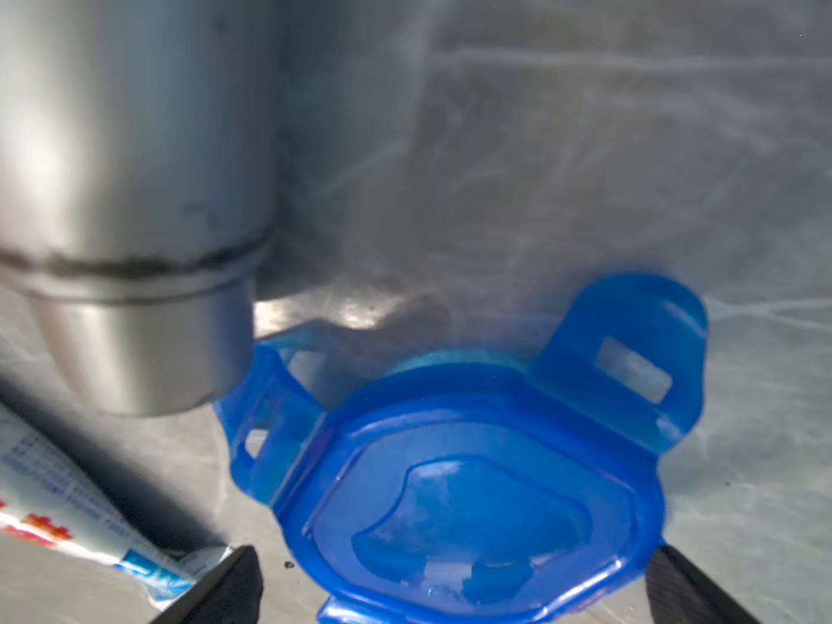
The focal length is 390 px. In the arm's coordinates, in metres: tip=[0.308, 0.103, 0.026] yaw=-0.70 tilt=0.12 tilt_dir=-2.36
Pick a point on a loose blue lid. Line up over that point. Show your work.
Loose blue lid: at (470, 518)
Where the gripper would land: (455, 551)
Error right in the image ~ 0.003 m
Error up in the image ~ 0.012 m
Image right, in the arm's axes = (cos(yaw), sin(yaw)) = (cos(-0.70), sin(-0.70)) = (0.765, -0.644)
Image up, in the arm's axes = (-sin(yaw), cos(yaw)) = (0.644, 0.765)
Move = error right * image right + error up * image up = 0.003 * (0.765, -0.644) + 0.012 * (0.644, 0.765) = (0.010, 0.007) m
New position = tip + move = (0.308, 0.103) + (0.010, 0.007) = (0.318, 0.110) m
Distance to move = sqrt(0.010**2 + 0.007**2) = 0.012 m
Lined up already (within 0.02 m)? 0.012 < 0.02, so yes
